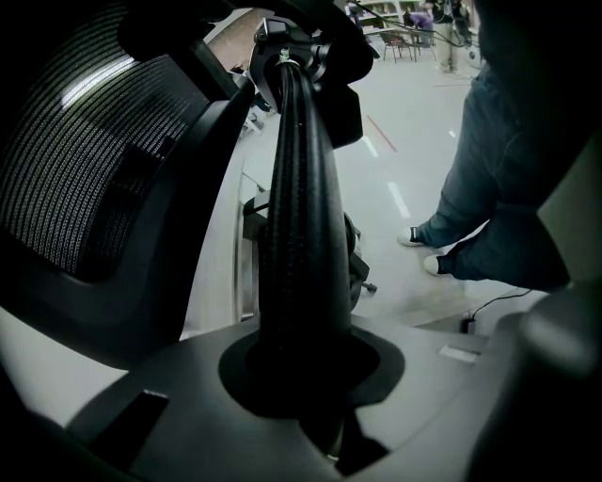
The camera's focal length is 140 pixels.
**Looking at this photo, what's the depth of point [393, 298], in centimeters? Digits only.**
79.5

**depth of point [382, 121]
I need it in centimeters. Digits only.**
114.2

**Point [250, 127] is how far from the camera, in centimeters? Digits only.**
216.3

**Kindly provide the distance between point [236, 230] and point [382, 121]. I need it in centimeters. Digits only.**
177.0

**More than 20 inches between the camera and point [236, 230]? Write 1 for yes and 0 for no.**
1

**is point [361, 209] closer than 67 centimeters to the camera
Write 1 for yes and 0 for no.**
0

